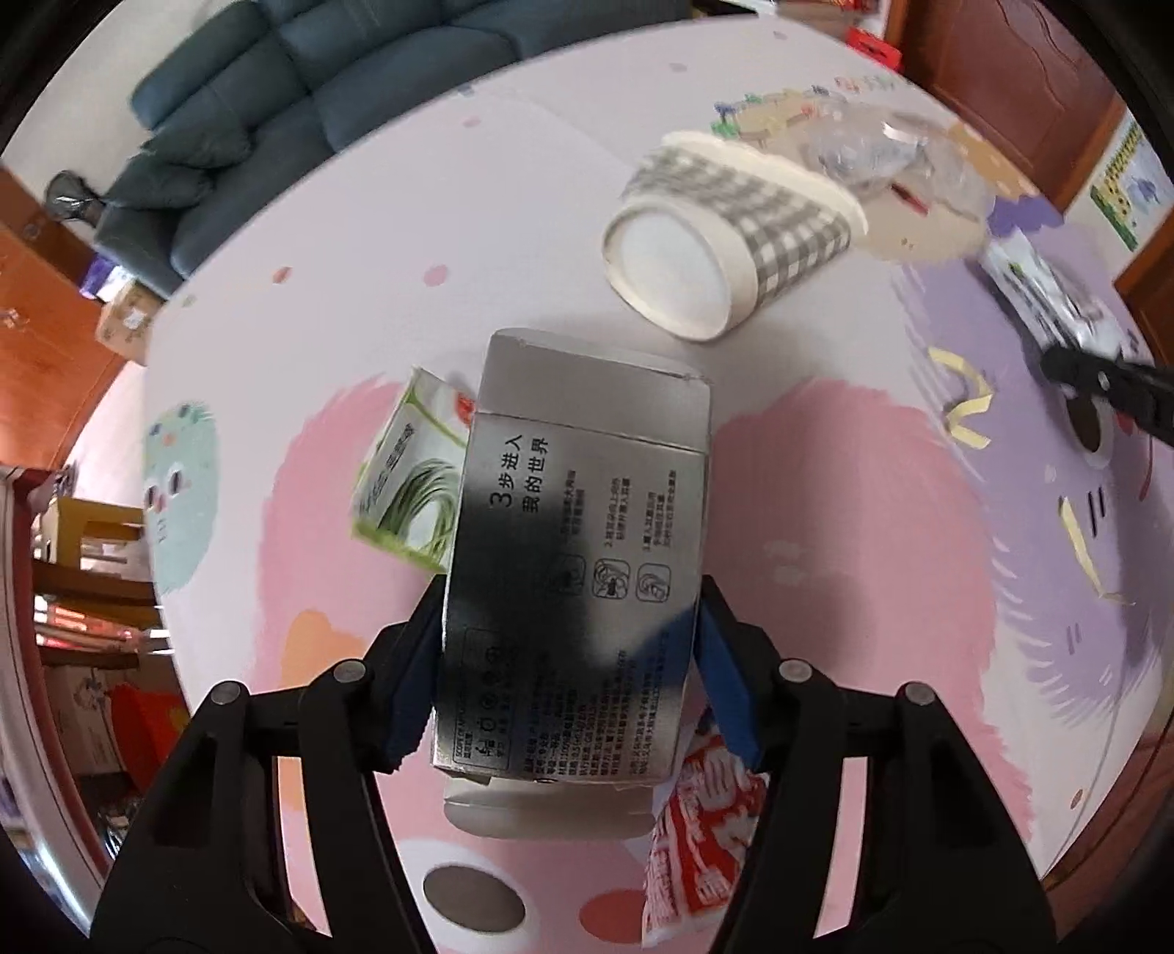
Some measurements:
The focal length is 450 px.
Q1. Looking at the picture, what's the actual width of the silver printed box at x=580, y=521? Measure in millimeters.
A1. 59 millimeters.

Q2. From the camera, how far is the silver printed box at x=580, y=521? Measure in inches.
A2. 4.1 inches.

